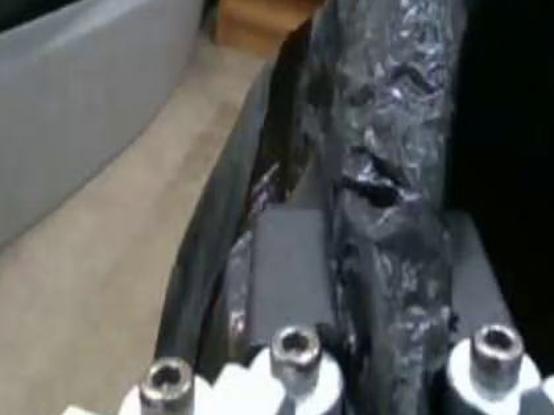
deeper object, the surface at x=95, y=167 vs the surface at x=102, y=273 - the surface at x=95, y=167
which nearer the surface at x=384, y=162 or the surface at x=107, y=84 - the surface at x=384, y=162
spatial distance the surface at x=107, y=84 to the surface at x=102, y=273 - 0.212 meters
distance camera to the surface at x=373, y=290 - 0.097 meters
the surface at x=95, y=167 ↔ the surface at x=373, y=290 distance - 0.840 meters
